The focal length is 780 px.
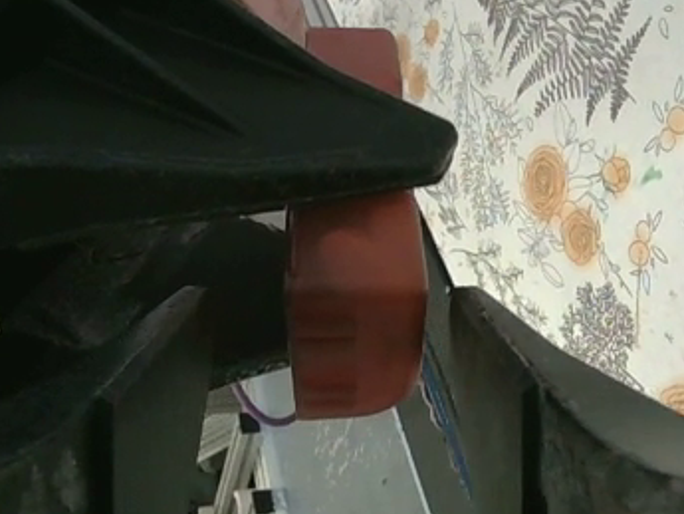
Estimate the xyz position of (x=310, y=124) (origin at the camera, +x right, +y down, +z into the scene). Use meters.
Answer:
(-0.006, -0.023, 0.135)

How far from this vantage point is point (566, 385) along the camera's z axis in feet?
0.306

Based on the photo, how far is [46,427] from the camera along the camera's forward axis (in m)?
0.081

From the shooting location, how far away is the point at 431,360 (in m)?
0.535

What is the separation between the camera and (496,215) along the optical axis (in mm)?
459

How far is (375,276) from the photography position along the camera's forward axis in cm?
12.4

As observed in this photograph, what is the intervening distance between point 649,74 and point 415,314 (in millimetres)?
259

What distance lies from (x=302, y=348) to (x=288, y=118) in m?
0.040

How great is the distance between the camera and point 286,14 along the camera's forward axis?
0.530 ft

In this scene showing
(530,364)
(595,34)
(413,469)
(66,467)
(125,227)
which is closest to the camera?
(66,467)

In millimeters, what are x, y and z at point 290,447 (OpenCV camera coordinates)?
(-57, 209, 873)

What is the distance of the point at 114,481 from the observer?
92 mm

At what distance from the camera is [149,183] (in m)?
0.119

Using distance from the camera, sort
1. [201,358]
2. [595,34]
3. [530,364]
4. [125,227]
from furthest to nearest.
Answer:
[595,34] > [201,358] > [125,227] > [530,364]

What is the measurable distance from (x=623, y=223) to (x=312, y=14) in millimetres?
517

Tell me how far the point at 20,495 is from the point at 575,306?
35.5 cm

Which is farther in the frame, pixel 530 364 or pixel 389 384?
pixel 389 384

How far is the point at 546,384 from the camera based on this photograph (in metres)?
0.094

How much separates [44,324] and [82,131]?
56 mm

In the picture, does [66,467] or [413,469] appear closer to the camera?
[66,467]

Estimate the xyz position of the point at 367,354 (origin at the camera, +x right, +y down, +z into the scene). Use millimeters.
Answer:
(4, 16, 132)

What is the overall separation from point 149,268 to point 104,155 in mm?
62

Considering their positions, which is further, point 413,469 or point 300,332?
point 413,469
